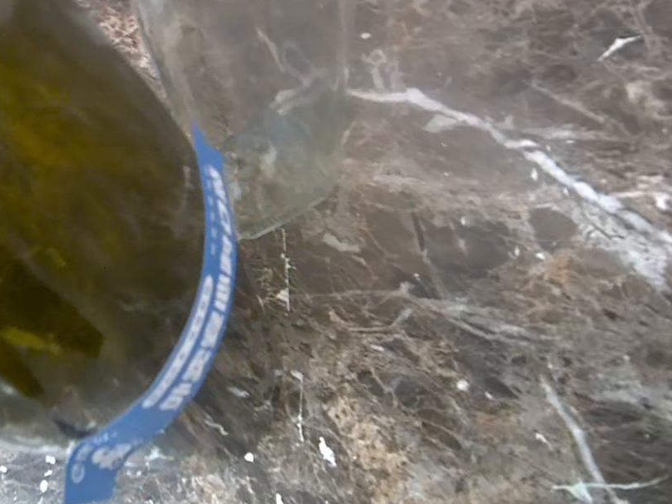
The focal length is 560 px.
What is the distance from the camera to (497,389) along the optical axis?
24.4 centimetres

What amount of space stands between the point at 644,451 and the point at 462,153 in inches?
4.67

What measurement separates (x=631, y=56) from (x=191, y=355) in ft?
0.821

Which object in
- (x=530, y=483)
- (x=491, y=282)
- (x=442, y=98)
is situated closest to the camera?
(x=530, y=483)

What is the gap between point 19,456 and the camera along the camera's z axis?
22.0 cm

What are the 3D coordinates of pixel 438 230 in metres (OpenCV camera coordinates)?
(0.038, -0.009, 0.260)

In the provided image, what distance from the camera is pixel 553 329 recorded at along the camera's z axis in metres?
0.251

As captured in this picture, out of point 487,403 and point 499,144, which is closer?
point 487,403

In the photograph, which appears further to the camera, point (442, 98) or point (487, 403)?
point (442, 98)

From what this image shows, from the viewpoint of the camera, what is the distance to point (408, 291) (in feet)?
0.827

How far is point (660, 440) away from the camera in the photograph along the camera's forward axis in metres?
0.242

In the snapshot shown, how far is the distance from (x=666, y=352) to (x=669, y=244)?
0.127 ft

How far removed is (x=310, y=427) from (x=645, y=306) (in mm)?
129

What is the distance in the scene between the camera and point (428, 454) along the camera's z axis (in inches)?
9.24

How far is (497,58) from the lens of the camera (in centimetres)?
28.6

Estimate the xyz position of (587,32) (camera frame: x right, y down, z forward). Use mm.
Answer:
(102, -90, 291)

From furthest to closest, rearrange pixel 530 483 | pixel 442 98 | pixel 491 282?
pixel 442 98, pixel 491 282, pixel 530 483

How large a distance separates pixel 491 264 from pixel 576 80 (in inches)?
3.44

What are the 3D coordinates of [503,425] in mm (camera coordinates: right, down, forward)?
(55, 59, 240)

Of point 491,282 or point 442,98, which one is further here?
point 442,98

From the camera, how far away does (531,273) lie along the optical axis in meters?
0.257

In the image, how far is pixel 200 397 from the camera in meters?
0.234

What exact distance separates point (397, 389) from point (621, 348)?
79 millimetres
